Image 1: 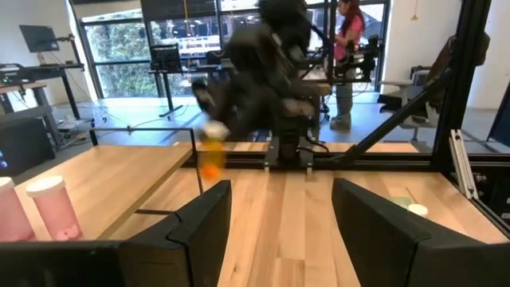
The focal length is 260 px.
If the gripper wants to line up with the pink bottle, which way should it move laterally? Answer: Left
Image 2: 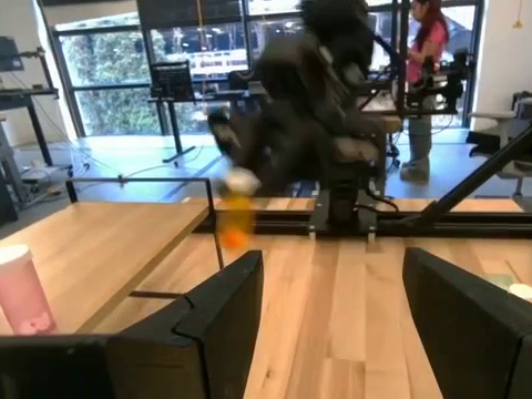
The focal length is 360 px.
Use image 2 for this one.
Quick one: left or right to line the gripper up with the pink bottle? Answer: Left
